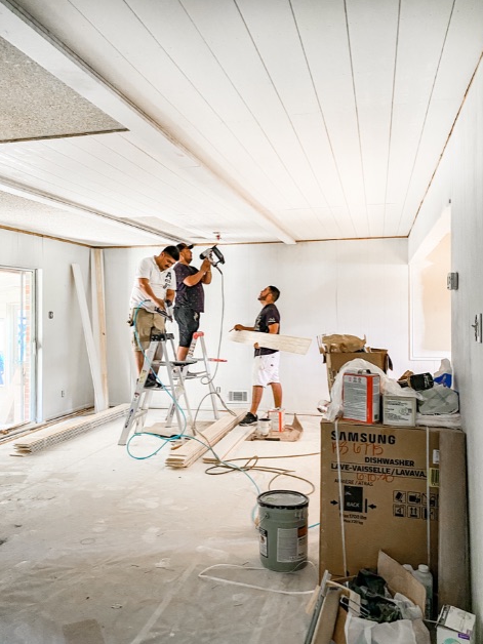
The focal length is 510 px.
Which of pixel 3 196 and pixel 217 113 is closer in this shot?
pixel 217 113

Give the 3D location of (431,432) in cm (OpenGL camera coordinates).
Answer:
(86, -50, -231)

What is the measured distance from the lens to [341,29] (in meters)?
1.70

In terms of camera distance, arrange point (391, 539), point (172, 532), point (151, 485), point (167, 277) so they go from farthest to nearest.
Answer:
point (167, 277)
point (151, 485)
point (172, 532)
point (391, 539)

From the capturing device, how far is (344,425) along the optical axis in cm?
244

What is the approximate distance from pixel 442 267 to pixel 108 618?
5.21m

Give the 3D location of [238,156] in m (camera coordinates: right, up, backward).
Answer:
(-0.02, 1.01, -3.09)

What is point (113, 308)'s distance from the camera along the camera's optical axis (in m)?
7.33

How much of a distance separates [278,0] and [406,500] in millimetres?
2076

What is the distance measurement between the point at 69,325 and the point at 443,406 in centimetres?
547

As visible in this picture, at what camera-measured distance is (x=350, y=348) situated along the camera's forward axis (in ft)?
9.67

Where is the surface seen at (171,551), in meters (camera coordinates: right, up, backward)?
(-0.40, -1.30, -2.91)

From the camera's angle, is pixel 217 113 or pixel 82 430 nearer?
pixel 217 113

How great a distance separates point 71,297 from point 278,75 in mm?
5418

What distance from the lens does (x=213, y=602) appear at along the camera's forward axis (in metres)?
2.40

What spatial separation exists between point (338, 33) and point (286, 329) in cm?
519

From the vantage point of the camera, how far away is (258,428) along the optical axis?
5.43m

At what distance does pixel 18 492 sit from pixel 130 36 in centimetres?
335

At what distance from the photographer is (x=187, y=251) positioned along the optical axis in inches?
224

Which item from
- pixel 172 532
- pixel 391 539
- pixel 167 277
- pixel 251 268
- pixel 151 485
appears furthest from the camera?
pixel 251 268

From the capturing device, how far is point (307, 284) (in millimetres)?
6723

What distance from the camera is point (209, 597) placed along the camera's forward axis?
2438mm

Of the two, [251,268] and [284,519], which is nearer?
[284,519]
